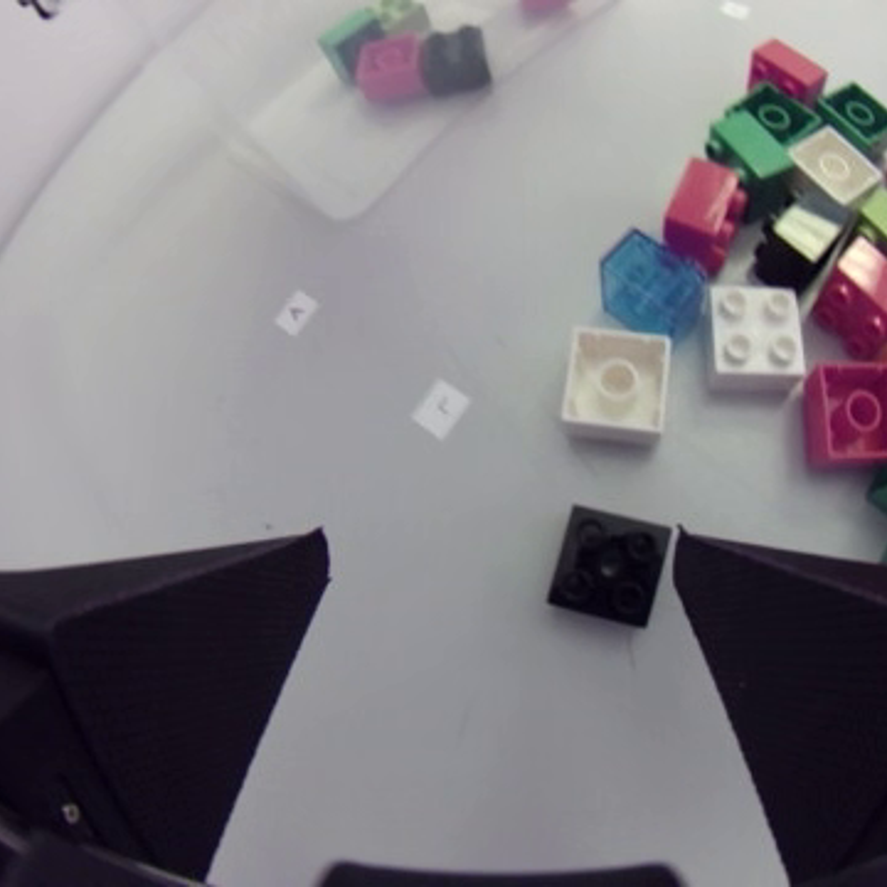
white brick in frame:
Y
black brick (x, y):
column 609, row 565
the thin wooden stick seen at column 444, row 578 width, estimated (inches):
no thin wooden stick in this image
